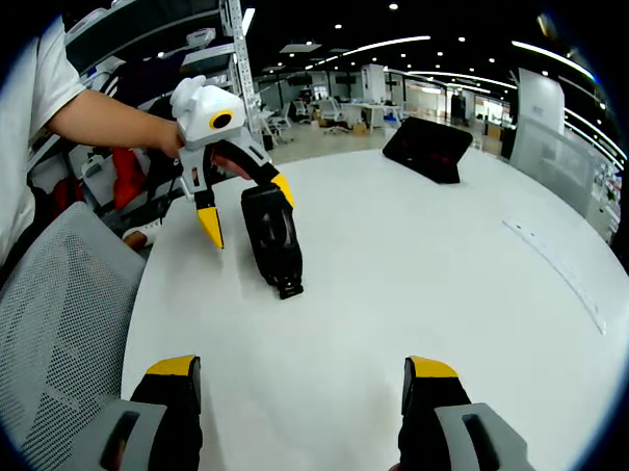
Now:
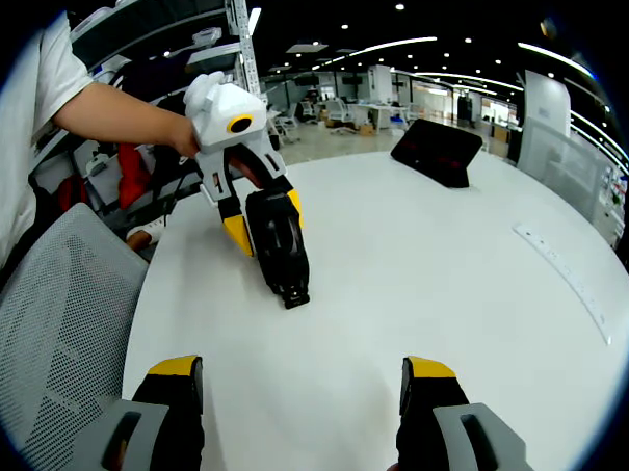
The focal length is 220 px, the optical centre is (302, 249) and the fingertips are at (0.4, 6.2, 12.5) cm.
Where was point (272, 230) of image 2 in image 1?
[267, 222]
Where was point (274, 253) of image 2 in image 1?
[269, 244]
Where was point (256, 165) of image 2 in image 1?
[242, 160]
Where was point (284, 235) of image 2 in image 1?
[278, 227]
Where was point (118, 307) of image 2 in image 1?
[116, 305]
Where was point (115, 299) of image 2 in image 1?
[114, 298]
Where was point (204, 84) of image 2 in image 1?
[189, 86]
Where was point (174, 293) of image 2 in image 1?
[171, 291]
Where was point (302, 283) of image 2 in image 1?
[295, 274]
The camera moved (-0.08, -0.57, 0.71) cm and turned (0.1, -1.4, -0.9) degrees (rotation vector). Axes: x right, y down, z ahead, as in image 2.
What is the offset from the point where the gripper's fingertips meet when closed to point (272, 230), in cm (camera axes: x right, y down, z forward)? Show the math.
In image 1: (267, 222)
Lens distortion: small
Without the rotation = (267, 222) rotated by (-0.1, 1.4, 0.9) degrees = (273, 222)
Parallax in y = 222 - 230 = -8 px, too small to triangulate
Depth: about 19.1 cm
Right of the camera = (x - centre x) * depth / focal length = (272 - 302) * 19.1 / 220 = -2.6 cm
Down from the camera = (y - centre y) * depth / focal length = (230 - 249) * 19.1 / 220 = -1.6 cm
From the fingertips = (right, down, depth) - fingertips = (-2.6, -1.6, 19.1) - (0.4, 6.2, 12.5) = (-3.0, -7.8, 6.6) cm
Between the fingers? no
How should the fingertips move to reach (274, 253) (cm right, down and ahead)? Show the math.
In image 1: (269, 244)
Lens distortion: small
Without the rotation = (269, 244) rotated by (-0.1, 1.4, 0.9) degrees = (275, 244)
Parallax in y = 244 - 253 = -9 px, too small to triangulate
Depth: about 19.2 cm
Right of the camera = (x - centre x) * depth / focal length = (274 - 302) * 19.2 / 220 = -2.4 cm
Down from the camera = (y - centre y) * depth / focal length = (253 - 249) * 19.2 / 220 = 0.3 cm
From the fingertips = (right, down, depth) - fingertips = (-2.4, 0.3, 19.2) - (0.4, 6.2, 12.5) = (-2.8, -5.9, 6.7) cm
Between the fingers? no
